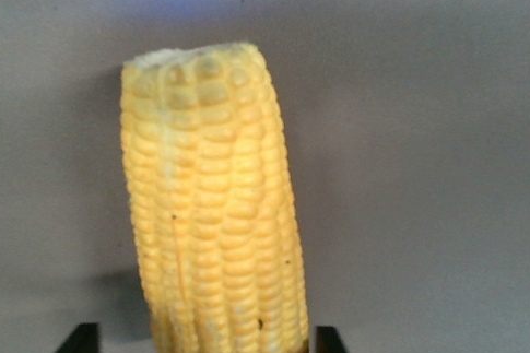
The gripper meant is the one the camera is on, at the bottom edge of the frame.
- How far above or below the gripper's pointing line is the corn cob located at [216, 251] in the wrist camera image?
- Up 50 mm
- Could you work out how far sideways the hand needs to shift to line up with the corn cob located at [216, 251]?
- Right 5 mm
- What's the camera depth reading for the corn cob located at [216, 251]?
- 105 mm
